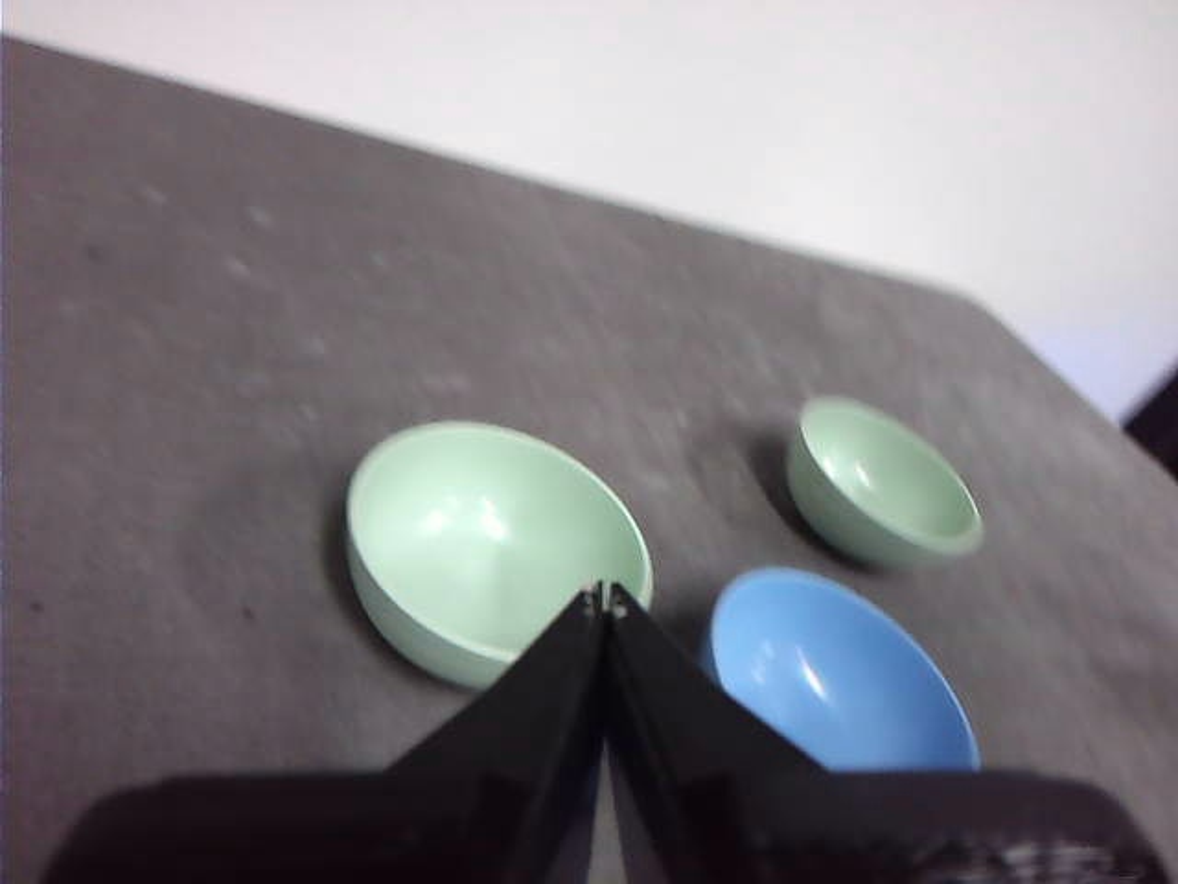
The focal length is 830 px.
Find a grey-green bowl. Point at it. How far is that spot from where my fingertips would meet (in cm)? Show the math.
Where the fingertips would meet: at (609, 644), depth ≈ 12.3 cm
Grey-green bowl: at (882, 483), depth ≈ 61.1 cm
Ahead = object depth - fingertip depth = 61.1 - 12.3 = 48.8 cm
Right of the fingertips ≈ 20.3 cm
Down from the fingertips ≈ 0.0 cm
Straight-line distance = √(ahead² + right² + down²) = √(48.8² + 20.3² + 0.0²) = 52.9 cm
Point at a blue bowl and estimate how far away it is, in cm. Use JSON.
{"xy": [840, 671], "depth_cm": 43.3}
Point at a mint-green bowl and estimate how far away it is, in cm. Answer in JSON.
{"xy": [497, 547], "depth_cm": 41.9}
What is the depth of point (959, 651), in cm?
53.7
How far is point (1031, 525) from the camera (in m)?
0.718
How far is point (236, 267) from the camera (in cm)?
51.2
